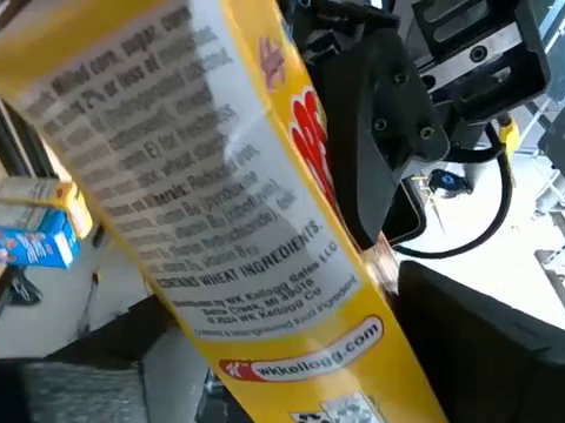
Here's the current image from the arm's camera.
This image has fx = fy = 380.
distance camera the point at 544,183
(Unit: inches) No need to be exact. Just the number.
101

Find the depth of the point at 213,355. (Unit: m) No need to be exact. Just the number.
0.08

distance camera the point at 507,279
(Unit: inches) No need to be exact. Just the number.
106

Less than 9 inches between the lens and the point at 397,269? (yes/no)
Yes.

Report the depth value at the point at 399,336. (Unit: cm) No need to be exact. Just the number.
7

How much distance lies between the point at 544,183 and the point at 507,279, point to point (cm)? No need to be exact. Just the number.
70

